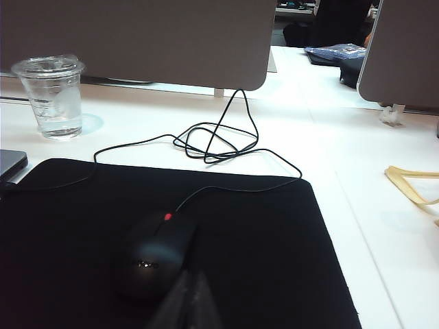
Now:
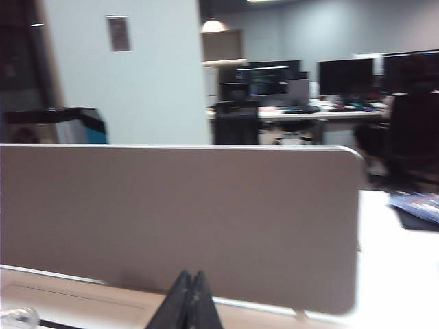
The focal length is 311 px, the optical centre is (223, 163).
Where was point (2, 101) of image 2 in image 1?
out of view
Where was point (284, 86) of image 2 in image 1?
out of view
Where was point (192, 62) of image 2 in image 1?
out of view
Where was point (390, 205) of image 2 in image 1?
[303, 53]
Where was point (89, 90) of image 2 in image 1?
out of view
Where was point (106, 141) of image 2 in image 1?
out of view
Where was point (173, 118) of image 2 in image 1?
out of view
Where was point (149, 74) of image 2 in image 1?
out of view
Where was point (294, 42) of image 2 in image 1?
out of view
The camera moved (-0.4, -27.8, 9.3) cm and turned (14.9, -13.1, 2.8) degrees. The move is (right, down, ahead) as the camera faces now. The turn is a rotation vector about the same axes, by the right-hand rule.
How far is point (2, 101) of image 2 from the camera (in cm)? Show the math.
In image 1: out of view, so can't triangulate
Depth ≈ 363.6 cm
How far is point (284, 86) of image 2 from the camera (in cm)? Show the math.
In image 1: out of view, so can't triangulate
Depth ≈ 379.4 cm
